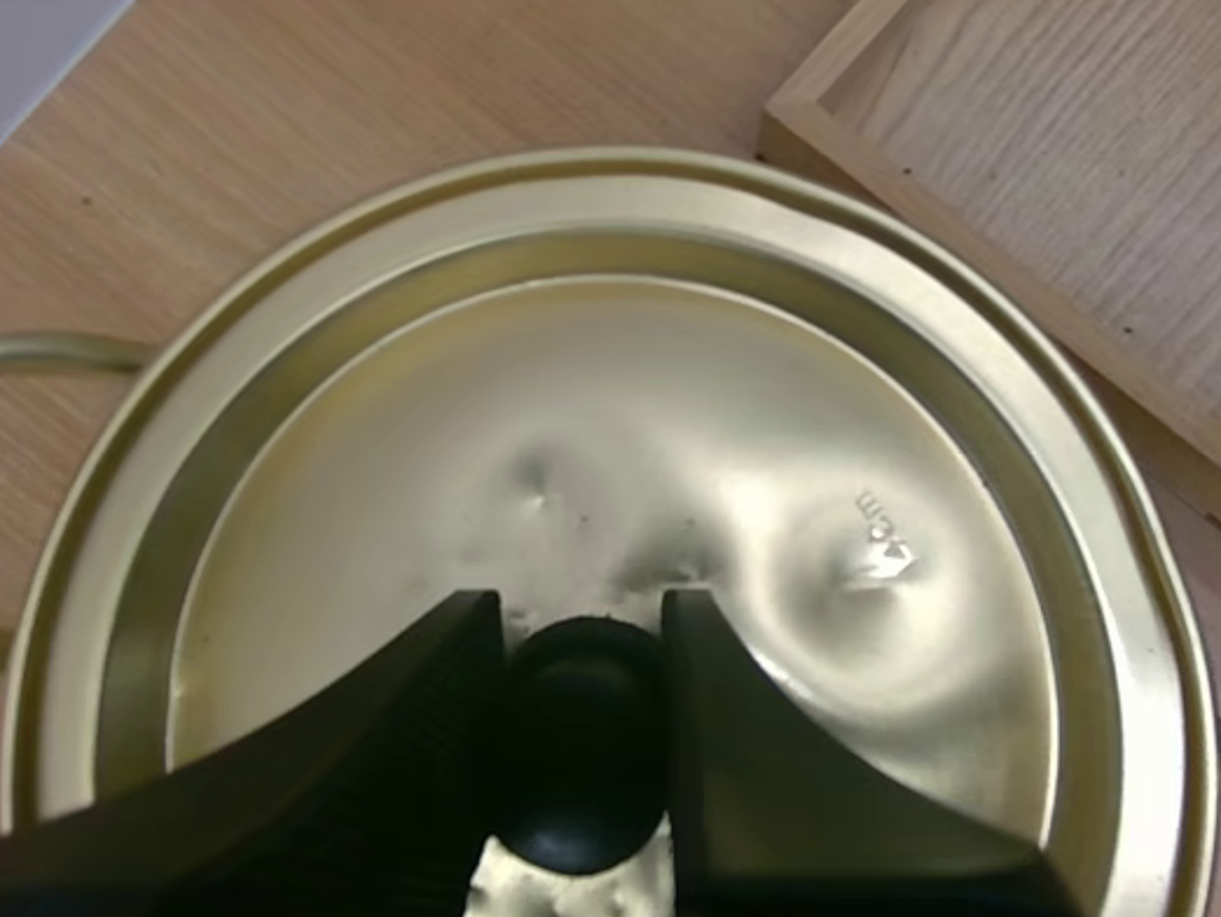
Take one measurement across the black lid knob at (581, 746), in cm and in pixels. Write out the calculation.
True size: about 3.2 cm
Edges: (581, 618), (581, 876)
Apparent size = 876 - 618 = 258 px
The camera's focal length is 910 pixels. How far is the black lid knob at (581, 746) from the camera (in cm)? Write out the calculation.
Distance from the camera = focal length * true size / apparent size = 910 * 3.2 / 258 = 11.3 cm
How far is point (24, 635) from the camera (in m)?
0.128
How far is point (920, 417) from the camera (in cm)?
13.7
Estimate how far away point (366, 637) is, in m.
0.140
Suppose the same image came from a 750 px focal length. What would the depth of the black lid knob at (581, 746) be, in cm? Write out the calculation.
Distance from the camera = focal length * true size / apparent size = 750 * 3.2 / 258 = 9.3 cm
